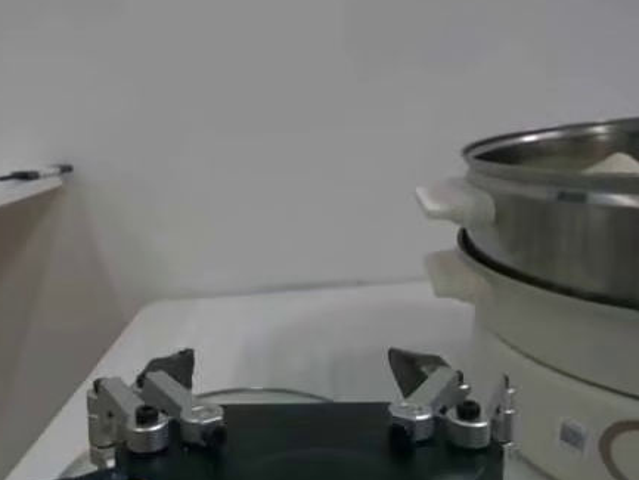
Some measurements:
> What's the z-distance of the point at (180, 24) from the camera, in millimeters?
626 millimeters.
> Which object lies further away from the lens, the point at (16, 344) or the point at (84, 21)?
The point at (16, 344).
> Is it the steamer at (617, 219) or the point at (402, 117) that's closer to the camera?
The steamer at (617, 219).
> camera to the point at (81, 344) distance pls
Answer in millimeters.
753 millimeters.
> depth from camera for the point at (340, 355)
Answer in millimeters.
537 millimeters.
> Length of the straight line joining the point at (279, 175) and the point at (340, 355), in millimeters?
273 millimeters.
> Estimate the distance between the camera and the point at (279, 175). Answer in millimeters.
682 millimeters.
